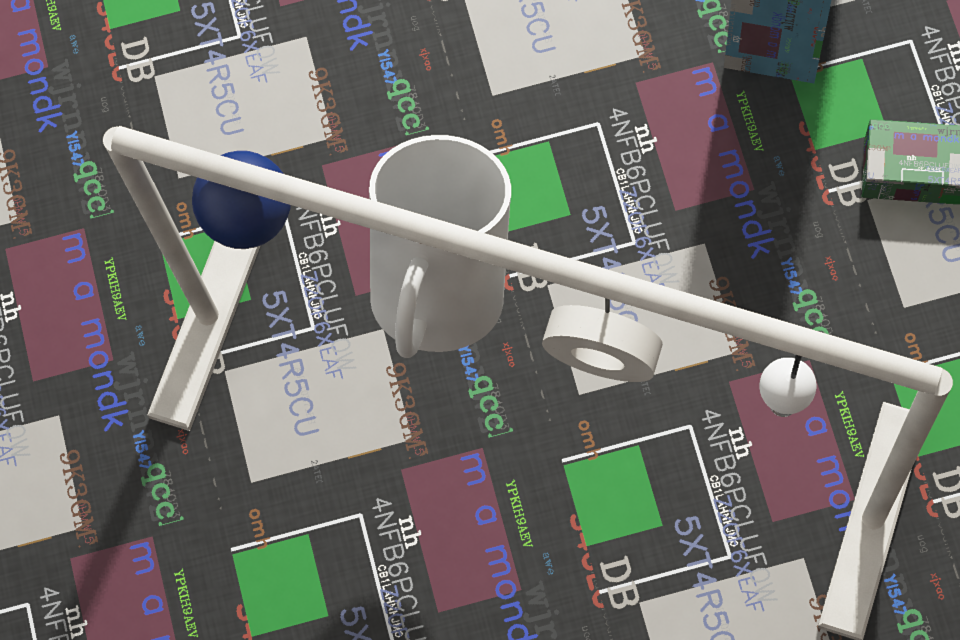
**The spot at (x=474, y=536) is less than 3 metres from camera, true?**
Yes.

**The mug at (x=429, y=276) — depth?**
Around 1.33 metres.

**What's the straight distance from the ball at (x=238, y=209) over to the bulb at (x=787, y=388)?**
Around 0.33 metres.

